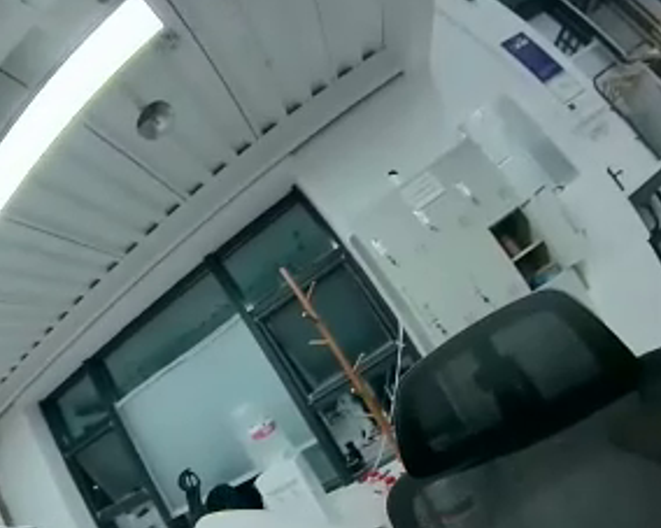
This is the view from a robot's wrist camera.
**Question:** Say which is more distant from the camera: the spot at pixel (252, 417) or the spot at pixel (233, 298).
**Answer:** the spot at pixel (233, 298)

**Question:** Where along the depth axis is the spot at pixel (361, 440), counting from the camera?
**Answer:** 232 cm

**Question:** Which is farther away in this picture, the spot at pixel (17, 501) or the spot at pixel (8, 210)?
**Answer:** the spot at pixel (17, 501)

